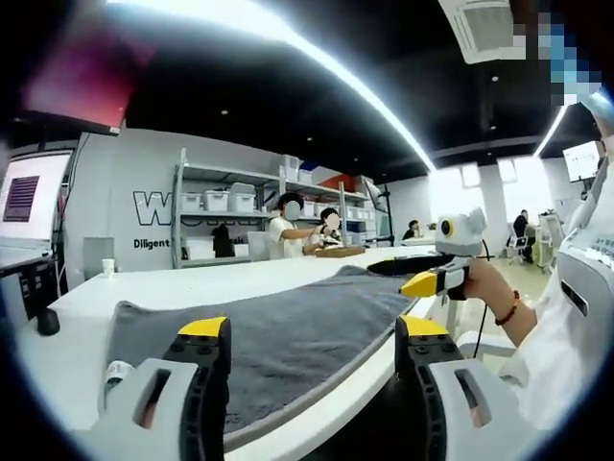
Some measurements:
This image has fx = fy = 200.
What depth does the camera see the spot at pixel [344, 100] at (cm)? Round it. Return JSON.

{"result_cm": 250}

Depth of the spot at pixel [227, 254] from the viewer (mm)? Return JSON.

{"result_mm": 2554}

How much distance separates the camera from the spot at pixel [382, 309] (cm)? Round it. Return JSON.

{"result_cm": 32}

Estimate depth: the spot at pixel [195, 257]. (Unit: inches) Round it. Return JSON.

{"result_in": 84}

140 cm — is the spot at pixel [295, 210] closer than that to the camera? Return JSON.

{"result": false}

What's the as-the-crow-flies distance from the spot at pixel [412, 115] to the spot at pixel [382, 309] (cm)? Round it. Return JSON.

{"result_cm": 365}

